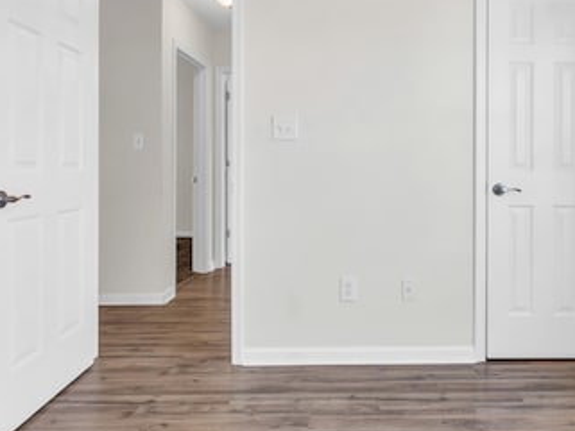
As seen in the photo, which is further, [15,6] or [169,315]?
[169,315]

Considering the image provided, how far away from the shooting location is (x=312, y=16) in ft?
9.70

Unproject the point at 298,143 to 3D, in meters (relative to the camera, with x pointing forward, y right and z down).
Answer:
(3.03, 0.06, -0.37)

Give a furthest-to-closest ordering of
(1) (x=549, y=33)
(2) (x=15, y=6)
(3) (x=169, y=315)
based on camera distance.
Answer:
(3) (x=169, y=315) > (1) (x=549, y=33) > (2) (x=15, y=6)

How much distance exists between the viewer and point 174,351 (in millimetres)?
3409

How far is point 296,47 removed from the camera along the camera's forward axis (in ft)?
9.78

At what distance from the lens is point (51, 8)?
2.62 metres

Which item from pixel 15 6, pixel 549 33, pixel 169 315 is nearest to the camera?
pixel 15 6

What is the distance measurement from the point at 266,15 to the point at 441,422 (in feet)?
6.81

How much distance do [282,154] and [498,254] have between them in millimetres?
1231

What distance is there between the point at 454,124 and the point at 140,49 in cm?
259

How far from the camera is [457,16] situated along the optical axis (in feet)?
9.44

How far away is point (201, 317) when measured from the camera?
412 cm

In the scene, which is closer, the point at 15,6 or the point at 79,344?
the point at 15,6

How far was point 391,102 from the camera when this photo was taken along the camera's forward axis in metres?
2.96

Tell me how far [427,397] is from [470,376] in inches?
14.0

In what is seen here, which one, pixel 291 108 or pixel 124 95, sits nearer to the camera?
pixel 291 108

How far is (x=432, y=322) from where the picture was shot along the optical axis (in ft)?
9.96

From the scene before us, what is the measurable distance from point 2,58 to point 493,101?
218 centimetres

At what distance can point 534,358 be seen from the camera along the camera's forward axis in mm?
2998

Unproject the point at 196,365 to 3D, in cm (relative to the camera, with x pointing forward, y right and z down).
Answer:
(317, -44, 75)

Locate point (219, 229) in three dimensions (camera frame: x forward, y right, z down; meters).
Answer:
(5.96, -0.64, 0.12)

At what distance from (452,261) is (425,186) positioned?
16.2 inches
